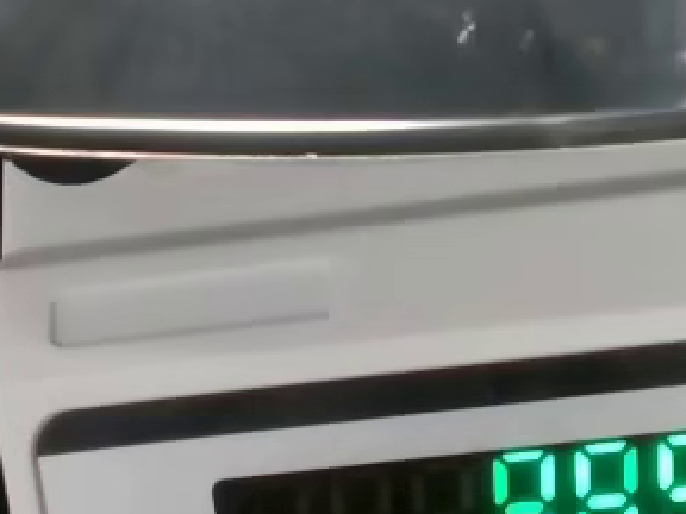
How much distance separates the camera from point <308, 253>?

21.1 cm

How far would I have to move to get from point <577, 467> to point <222, 346> in a straight line?

5.3 cm

What's the camera's distance to point <67, 465>?

20.9 cm

From this vantage point, how far off is point <680, 277>?

20.3 cm

Is the camera more than 30 cm away from point <625, 13>?

nope

Need depth of point <222, 346> from the camera.

20.9 cm

Could you estimate how far point <558, 446> is from the camera?

20.3 cm

need distance point <680, 277> to point <308, 253>

5.3 cm

